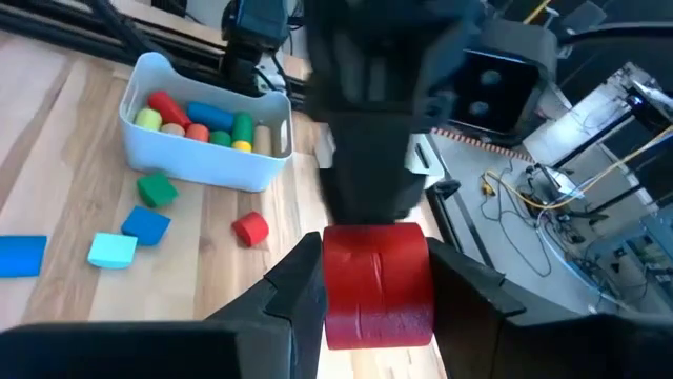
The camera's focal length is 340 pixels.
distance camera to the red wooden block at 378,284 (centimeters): 9.1
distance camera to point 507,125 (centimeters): 17.8
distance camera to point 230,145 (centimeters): 47.2
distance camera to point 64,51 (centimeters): 46.1
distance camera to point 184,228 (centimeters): 39.4
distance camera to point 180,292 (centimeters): 35.0
